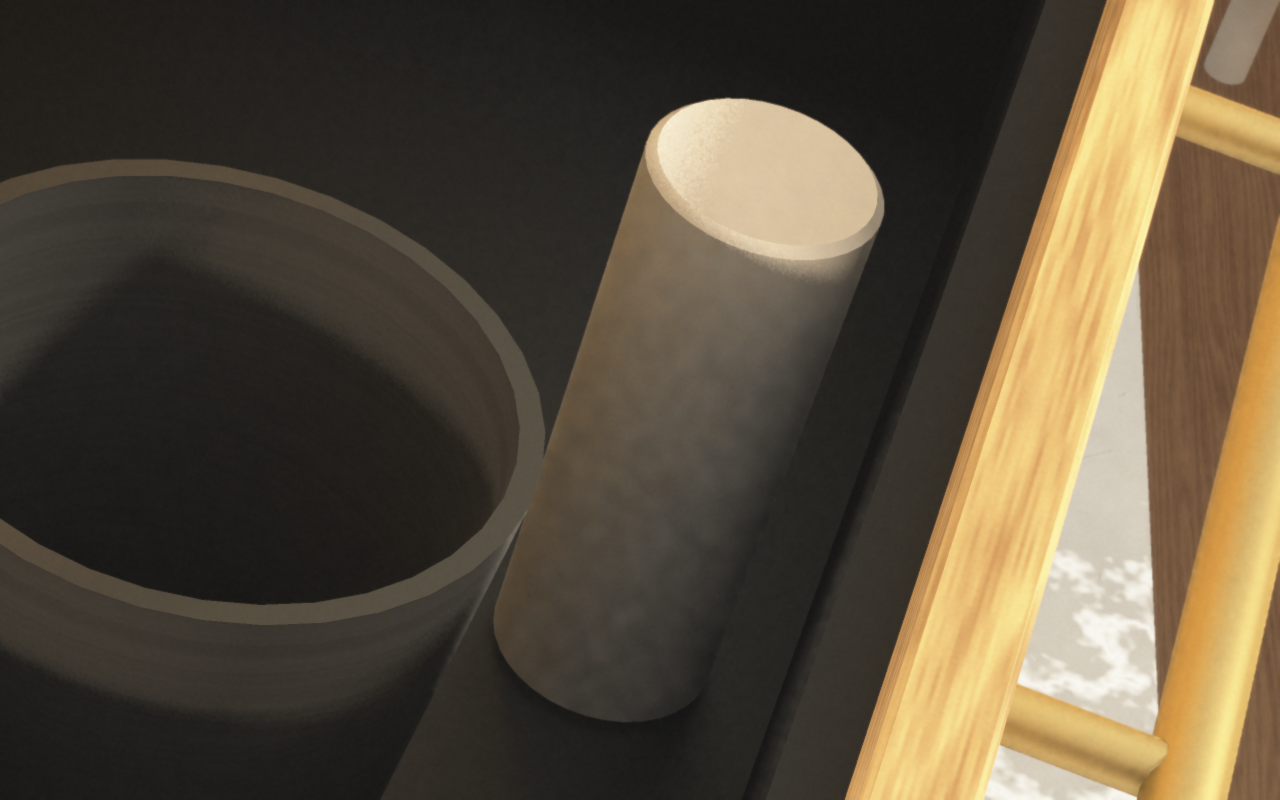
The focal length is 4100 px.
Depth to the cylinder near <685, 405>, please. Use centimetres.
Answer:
53.9 centimetres
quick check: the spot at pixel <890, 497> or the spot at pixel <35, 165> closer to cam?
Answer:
the spot at pixel <890, 497>
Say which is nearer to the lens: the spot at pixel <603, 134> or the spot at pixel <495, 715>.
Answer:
the spot at pixel <495, 715>
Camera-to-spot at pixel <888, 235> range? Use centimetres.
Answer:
68.1 centimetres
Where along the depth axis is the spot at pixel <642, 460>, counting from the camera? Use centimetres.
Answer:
54.7 centimetres
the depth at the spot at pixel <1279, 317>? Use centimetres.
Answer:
58.2 centimetres
